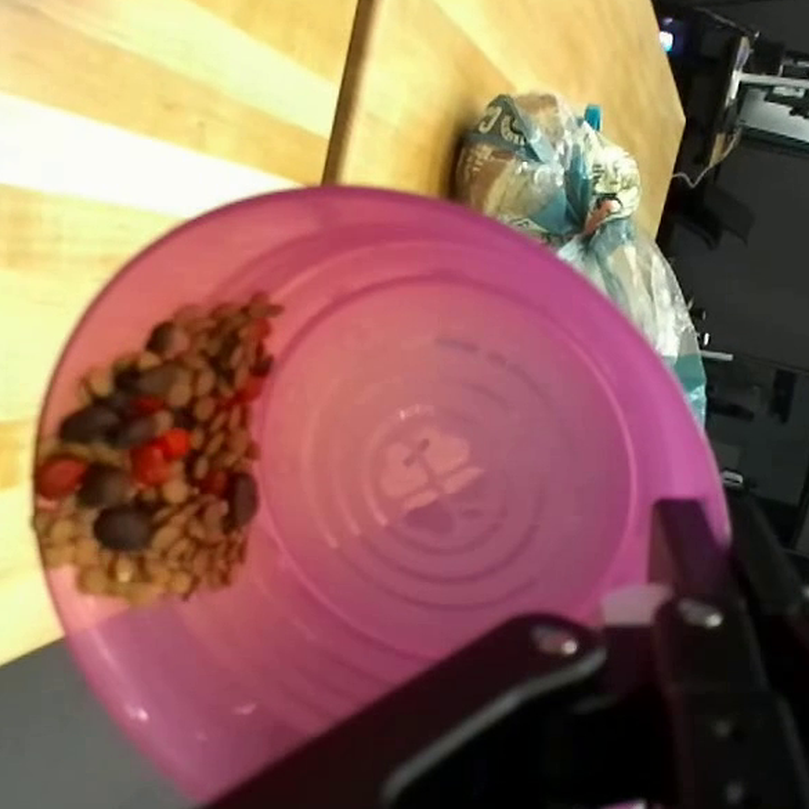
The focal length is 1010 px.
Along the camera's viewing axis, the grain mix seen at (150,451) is 173 mm out.
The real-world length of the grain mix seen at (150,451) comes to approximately 49 mm.
